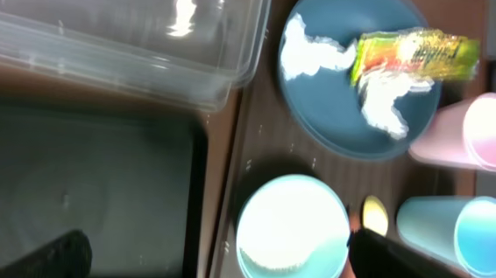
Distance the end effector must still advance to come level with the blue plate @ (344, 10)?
Roughly 12.2 inches.

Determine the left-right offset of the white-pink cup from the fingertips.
9.8 inches to the right.

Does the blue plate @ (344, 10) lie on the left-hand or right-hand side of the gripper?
Right.

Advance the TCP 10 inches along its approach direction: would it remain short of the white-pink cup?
No.

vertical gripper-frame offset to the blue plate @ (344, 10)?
2.6 inches up.

